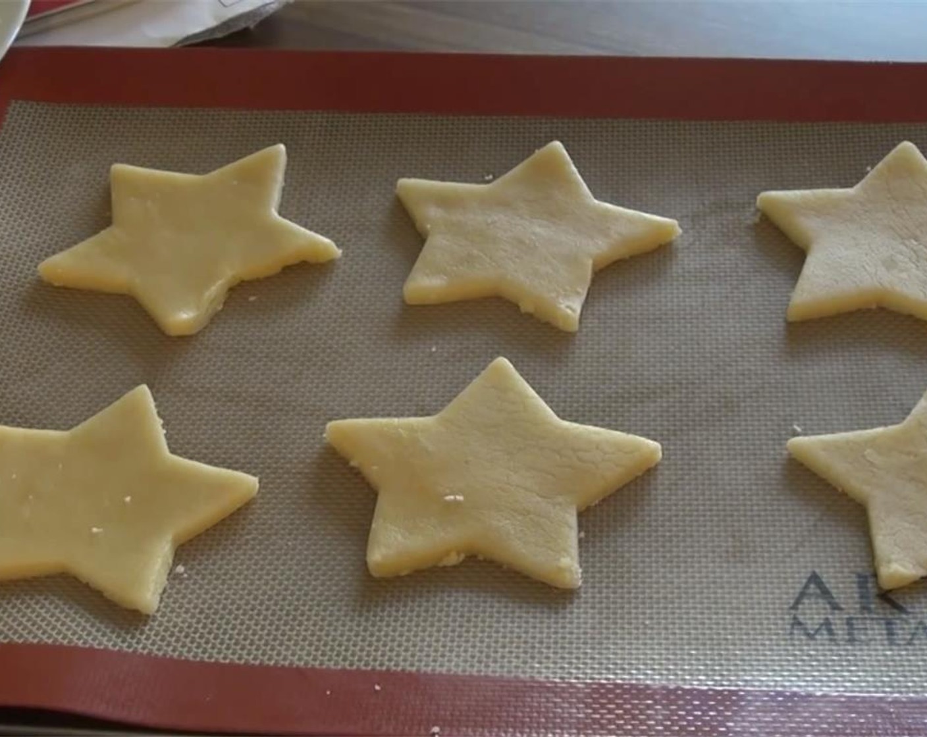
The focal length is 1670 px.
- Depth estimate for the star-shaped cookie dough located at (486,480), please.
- Estimated at 49.6cm.
